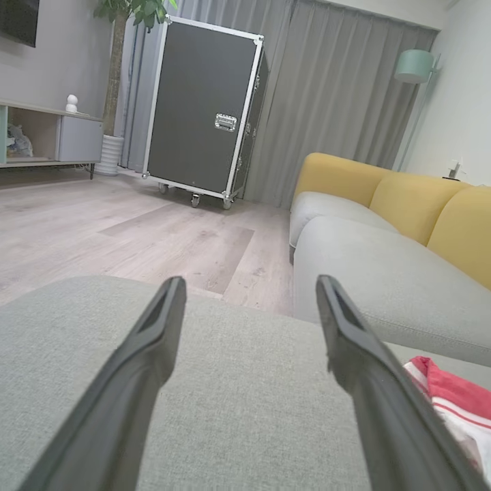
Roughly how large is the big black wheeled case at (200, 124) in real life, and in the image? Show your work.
Actual span: about 118.1 cm
Edge pixels: (187, 191), (220, 27)
Span in pixels = sqrt((220 - 187)^2 + (191 - 27)^2) = 167 px
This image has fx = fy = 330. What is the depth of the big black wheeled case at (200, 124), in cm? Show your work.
Depth = focal length * actual span / span in pixels = 330 * 118.1 / 167 = 233.4 cm
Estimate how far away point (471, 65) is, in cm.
229.5
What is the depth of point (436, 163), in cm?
247.2
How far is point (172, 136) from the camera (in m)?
2.549
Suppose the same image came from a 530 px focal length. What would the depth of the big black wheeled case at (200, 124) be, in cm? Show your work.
Depth = focal length * actual span / span in pixels = 530 * 118.1 / 167 = 374.8 cm
